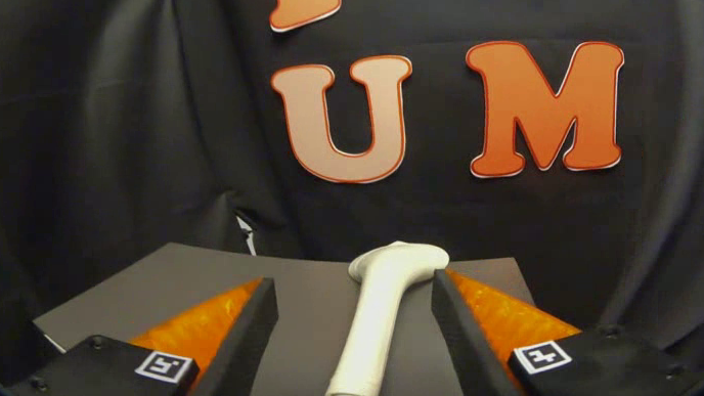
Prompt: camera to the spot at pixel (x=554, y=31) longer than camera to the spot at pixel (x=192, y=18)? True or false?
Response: false

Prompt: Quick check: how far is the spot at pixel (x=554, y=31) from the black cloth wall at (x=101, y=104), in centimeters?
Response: Straight line: 104.0 centimetres.

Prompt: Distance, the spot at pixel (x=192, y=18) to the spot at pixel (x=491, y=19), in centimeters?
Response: 77.6 centimetres

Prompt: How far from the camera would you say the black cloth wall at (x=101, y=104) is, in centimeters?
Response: 56.4 centimetres.

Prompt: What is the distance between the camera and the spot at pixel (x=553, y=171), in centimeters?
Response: Depth: 63.8 centimetres.

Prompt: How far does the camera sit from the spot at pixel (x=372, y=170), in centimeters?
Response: 78.7 centimetres.

